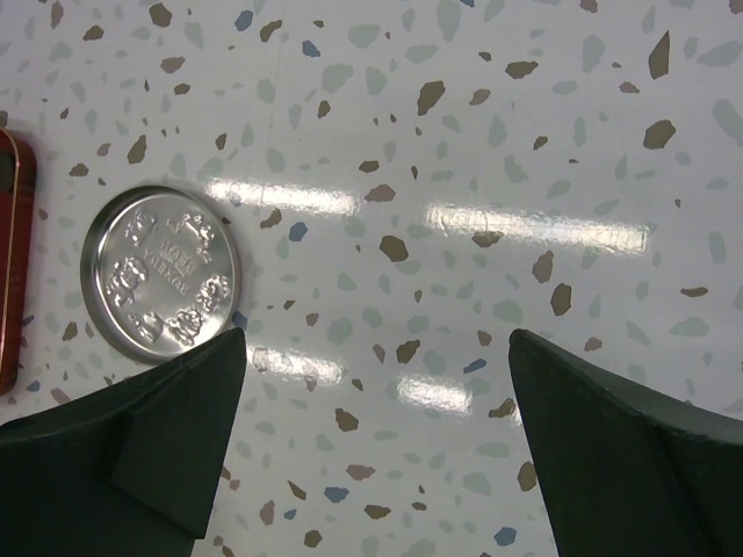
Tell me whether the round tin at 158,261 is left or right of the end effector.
left
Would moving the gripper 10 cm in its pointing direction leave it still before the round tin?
yes
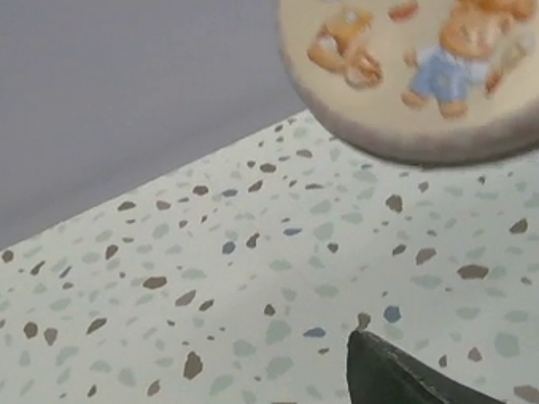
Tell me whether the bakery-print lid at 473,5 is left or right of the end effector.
right
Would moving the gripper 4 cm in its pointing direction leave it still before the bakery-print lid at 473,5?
yes
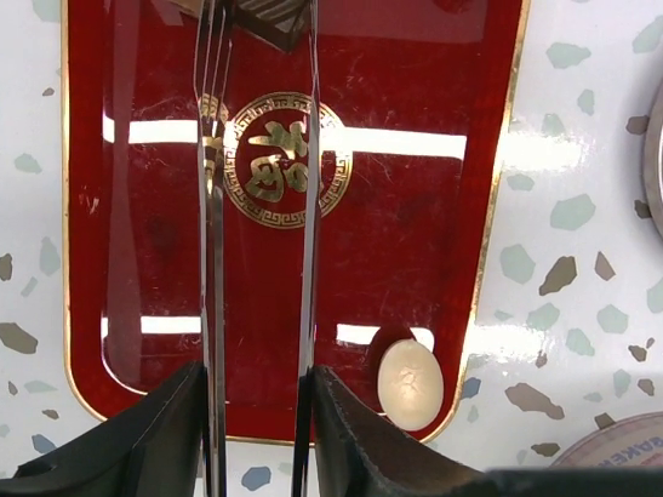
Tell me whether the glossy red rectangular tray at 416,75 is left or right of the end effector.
right
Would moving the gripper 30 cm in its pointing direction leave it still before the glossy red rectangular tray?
no
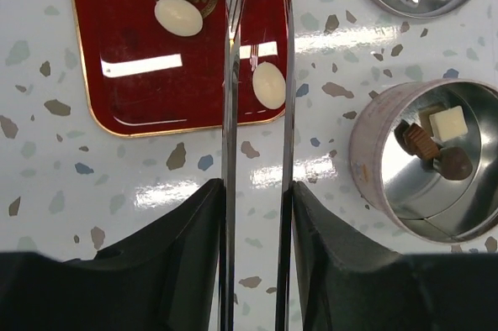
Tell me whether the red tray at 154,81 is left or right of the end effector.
left
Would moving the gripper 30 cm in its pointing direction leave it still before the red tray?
no
